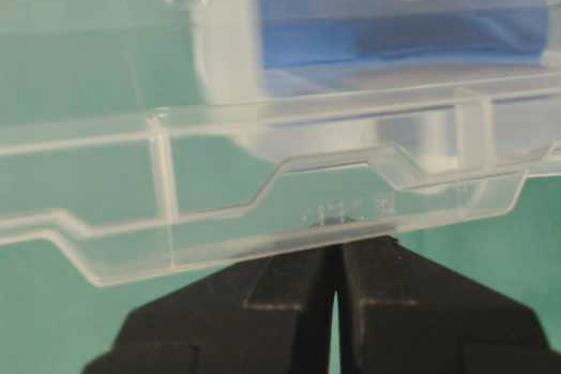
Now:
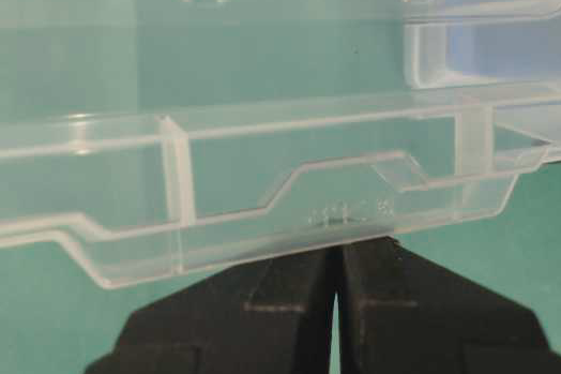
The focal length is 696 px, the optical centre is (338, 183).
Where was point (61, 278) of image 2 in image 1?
out of view
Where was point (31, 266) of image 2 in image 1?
out of view
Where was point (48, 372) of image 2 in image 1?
out of view
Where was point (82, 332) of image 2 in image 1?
out of view
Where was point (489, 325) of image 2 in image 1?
on the gripper
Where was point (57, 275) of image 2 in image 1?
out of view
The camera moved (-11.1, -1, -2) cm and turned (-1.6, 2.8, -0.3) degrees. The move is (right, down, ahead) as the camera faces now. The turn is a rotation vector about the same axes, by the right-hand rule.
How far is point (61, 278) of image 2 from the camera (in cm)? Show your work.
Match in image 1: out of view, so can't triangulate
Depth ≈ 32.7 cm
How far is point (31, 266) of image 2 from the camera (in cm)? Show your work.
Match in image 1: out of view, so can't triangulate
Depth ≈ 32.3 cm
